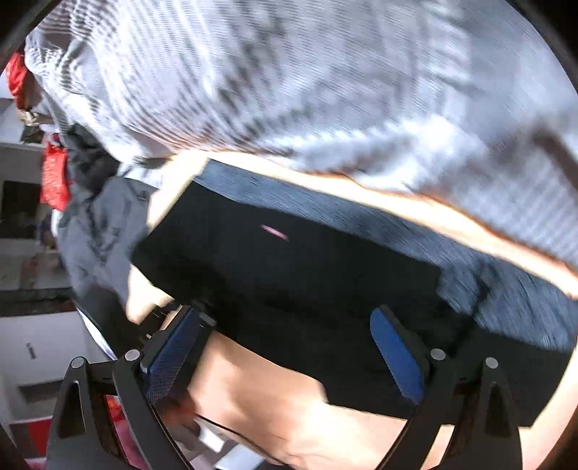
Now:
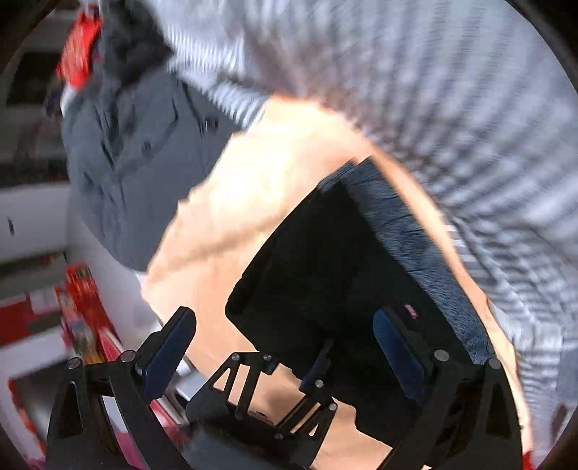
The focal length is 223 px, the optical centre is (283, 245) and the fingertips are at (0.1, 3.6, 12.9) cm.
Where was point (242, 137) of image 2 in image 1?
[158, 193]
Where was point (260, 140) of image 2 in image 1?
[165, 189]
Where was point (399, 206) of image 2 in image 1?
[234, 172]
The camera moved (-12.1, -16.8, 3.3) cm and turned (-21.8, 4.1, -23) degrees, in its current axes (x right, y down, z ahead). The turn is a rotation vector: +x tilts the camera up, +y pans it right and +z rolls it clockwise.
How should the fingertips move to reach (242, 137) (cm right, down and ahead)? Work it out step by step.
Match in image 1: (158, 193)
Lens distortion: too large to triangulate
Depth: about 22.4 cm
Right of the camera: about -4.5 cm
Down from the camera: about -12.0 cm
From the fingertips = (right, down, depth) - fingertips = (-4.5, -12.0, 22.4) - (0.1, 3.6, 12.9) = (-4.6, -15.6, 9.5) cm
Would the fingertips close on that exact spot? no
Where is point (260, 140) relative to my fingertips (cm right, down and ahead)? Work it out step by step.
Match in image 1: (165, 189)
Lens distortion: too large to triangulate
Depth: about 21.7 cm
Right of the camera: about -2.5 cm
Down from the camera: about -11.1 cm
From the fingertips = (right, down, depth) - fingertips = (-2.5, -11.1, 21.7) - (0.1, 3.6, 12.9) = (-2.6, -14.7, 8.8) cm
Would the fingertips close on that exact spot? no
